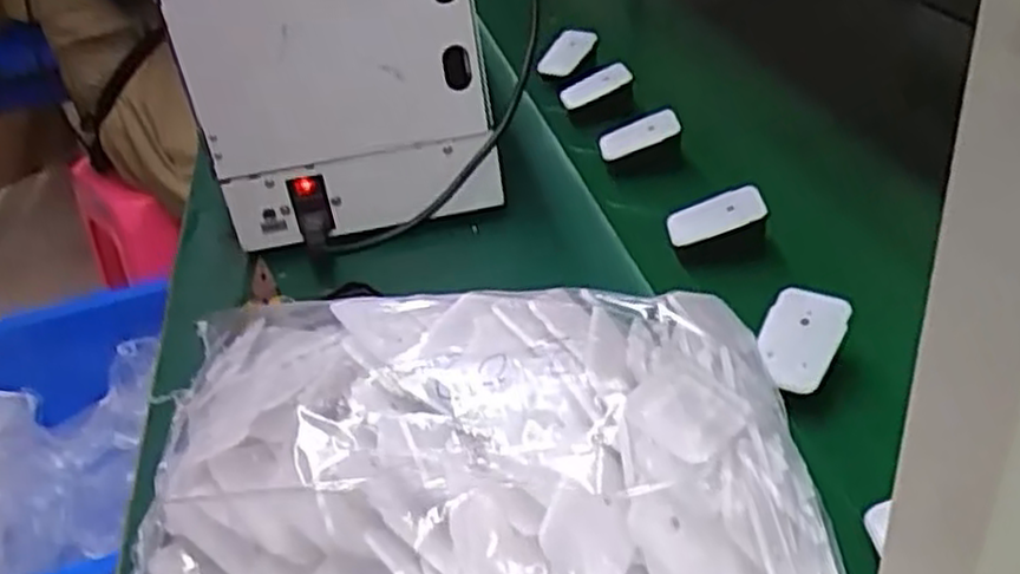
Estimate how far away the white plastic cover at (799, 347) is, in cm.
53.1
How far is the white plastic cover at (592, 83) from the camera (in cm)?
85.9
